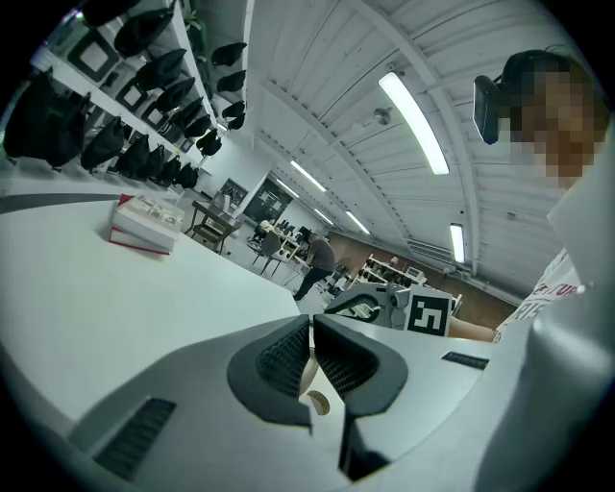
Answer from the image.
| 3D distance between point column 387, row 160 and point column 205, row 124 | 2.5 metres |
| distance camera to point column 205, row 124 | 0.8 metres |
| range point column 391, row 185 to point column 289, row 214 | 3.0 metres |
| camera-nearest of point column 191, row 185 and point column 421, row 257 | Point column 191, row 185 |
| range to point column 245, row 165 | 3.8 metres |
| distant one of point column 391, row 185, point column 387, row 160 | Point column 391, row 185 |
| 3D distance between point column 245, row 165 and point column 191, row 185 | 3.2 metres |
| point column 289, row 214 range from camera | 4.6 metres |
